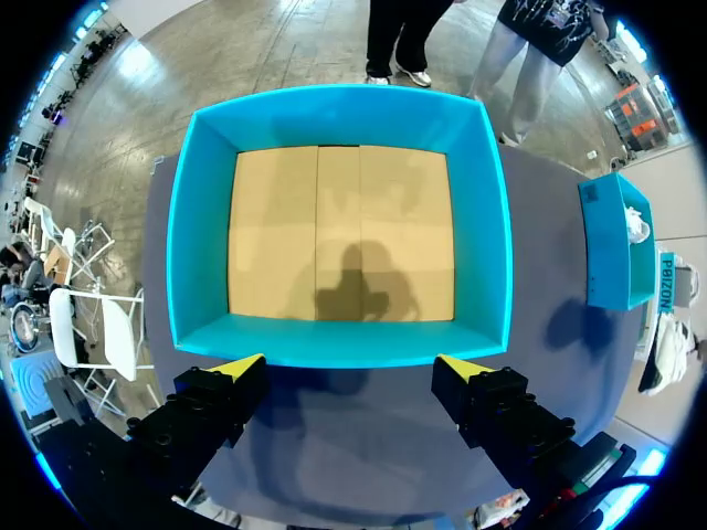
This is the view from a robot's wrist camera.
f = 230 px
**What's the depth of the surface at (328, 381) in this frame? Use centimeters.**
It's 34.2 cm away.

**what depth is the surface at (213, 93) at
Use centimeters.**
It's 111.0 cm away.

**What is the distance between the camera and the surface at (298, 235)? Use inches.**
Depth: 13.2 in.

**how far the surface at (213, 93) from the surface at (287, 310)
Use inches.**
I'd say 71.4 in.

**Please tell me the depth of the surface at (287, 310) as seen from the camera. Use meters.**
About 0.336 m.

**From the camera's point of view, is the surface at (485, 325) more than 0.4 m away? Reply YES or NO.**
NO.

